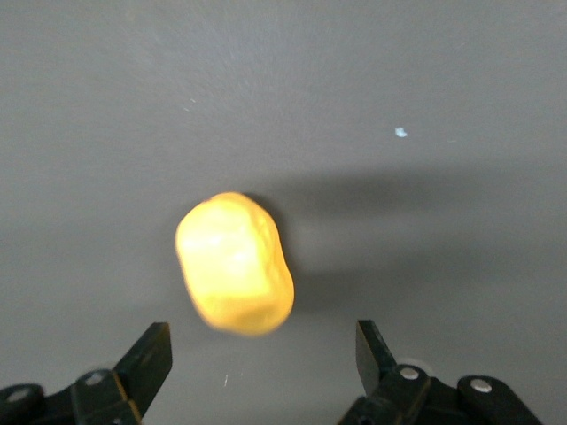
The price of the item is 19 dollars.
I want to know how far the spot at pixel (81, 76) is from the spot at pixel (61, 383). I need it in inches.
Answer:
My estimate is 8.8 inches.
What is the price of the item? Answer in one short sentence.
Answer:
The price of the item is 19 dollars.
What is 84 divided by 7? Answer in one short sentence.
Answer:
84 divided by 7 is 12.
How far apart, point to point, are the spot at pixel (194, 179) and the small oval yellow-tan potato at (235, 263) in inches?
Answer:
Close to 2.7 inches.
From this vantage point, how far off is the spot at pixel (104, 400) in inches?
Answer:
Roughly 3.7 inches.
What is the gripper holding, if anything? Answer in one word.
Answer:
Nothing
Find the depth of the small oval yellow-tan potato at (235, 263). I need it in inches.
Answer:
Its depth is about 7.4 inches.
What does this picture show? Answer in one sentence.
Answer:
A rounded, lumpy yellow object lies on a plain grey surface, with two black gripper fingers at the bottom edge of the view.
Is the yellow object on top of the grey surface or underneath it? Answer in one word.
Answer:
On
